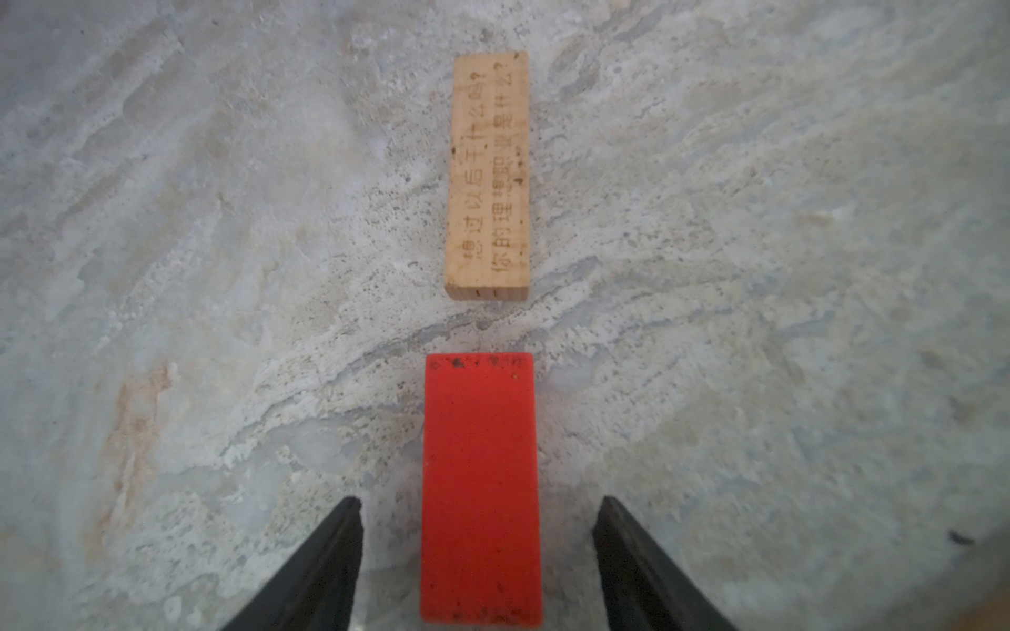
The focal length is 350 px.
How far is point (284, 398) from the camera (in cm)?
11.4
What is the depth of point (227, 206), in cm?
13.1
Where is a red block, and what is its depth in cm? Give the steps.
Location: (482, 507)
Endpoints: (423, 490), (537, 490)
Size in the image = 537 - 423 = 114 px
Real size: about 2.9 cm
Depth = focal length * real size / size in the image = 350 * 2.9 / 114 = 8.9 cm
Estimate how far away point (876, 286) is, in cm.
10.9
